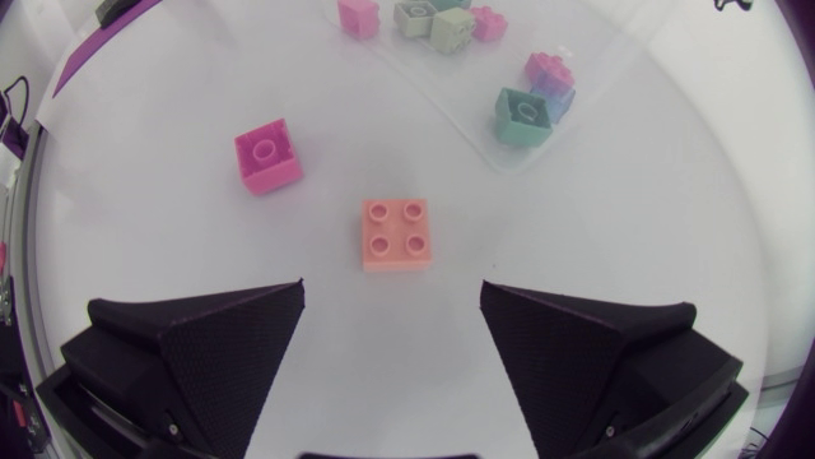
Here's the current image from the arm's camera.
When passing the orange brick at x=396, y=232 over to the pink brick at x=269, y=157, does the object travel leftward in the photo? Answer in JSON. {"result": "yes"}
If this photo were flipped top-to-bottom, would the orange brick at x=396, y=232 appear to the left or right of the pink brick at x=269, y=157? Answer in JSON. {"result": "right"}
